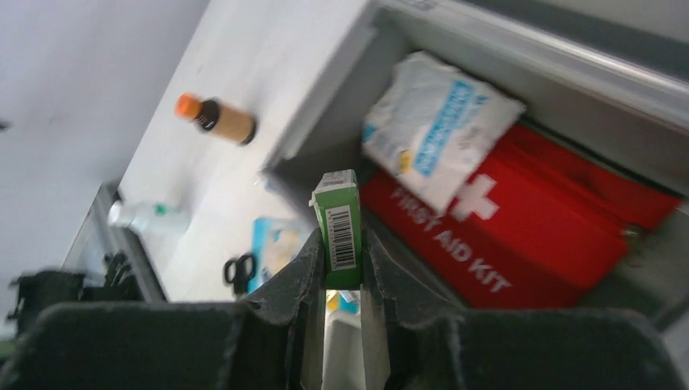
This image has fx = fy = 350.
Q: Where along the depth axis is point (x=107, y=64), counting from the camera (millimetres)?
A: about 647 millimetres
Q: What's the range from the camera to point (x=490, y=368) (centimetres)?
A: about 3.1 centimetres
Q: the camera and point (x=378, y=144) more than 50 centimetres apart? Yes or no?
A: no
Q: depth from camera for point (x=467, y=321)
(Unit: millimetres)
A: about 33 millimetres
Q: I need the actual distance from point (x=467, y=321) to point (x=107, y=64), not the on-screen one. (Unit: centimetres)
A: about 80.1 centimetres
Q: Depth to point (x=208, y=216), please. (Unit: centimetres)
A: about 51.4 centimetres
